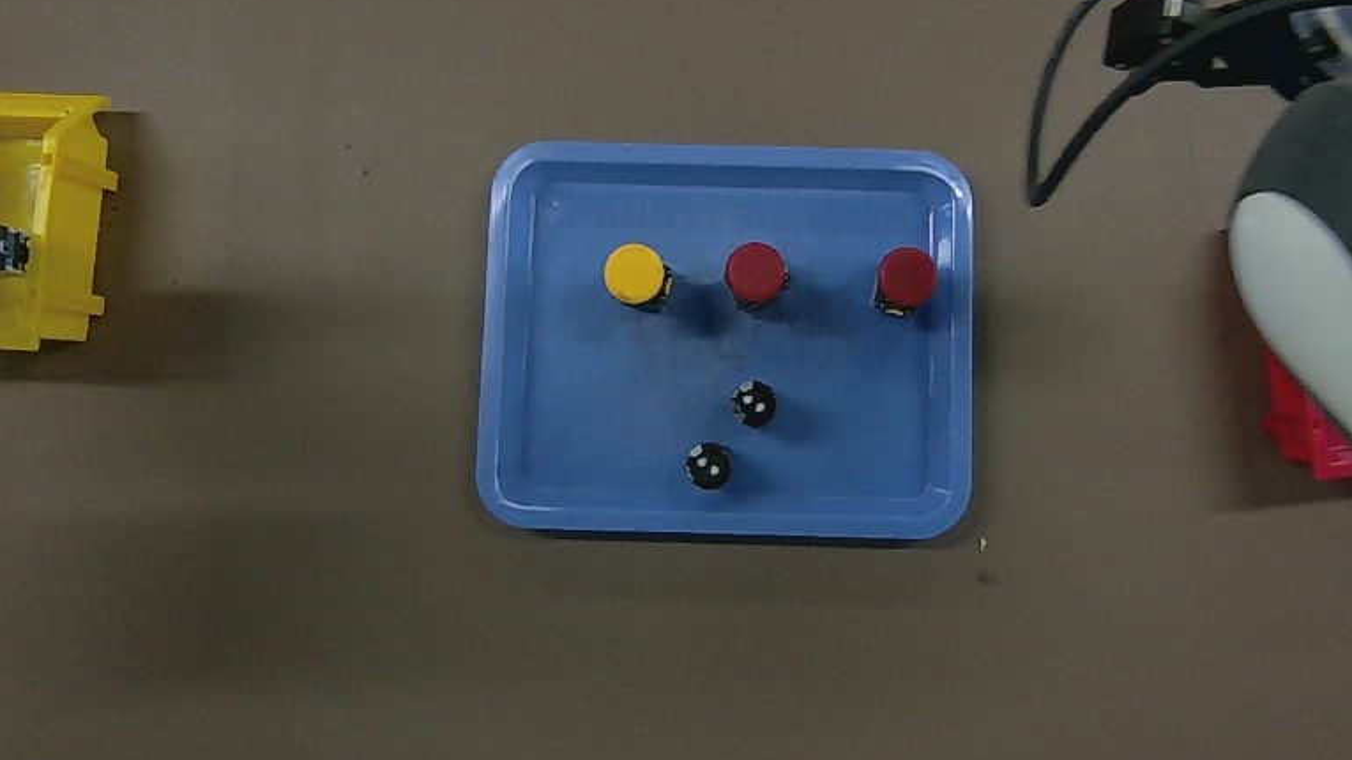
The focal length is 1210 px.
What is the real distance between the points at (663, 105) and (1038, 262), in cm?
29.0
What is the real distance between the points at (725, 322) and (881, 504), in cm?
16.5
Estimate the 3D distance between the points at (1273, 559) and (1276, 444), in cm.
8.0
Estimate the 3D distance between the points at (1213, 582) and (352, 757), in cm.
60.0
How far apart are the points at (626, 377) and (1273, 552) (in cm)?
46.6
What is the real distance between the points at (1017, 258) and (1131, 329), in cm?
9.4
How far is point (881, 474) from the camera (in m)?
0.841
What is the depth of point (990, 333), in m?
0.850
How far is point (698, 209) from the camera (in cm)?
86.1
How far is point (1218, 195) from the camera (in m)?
0.867
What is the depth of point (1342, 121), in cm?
31.8
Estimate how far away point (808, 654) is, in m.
0.825
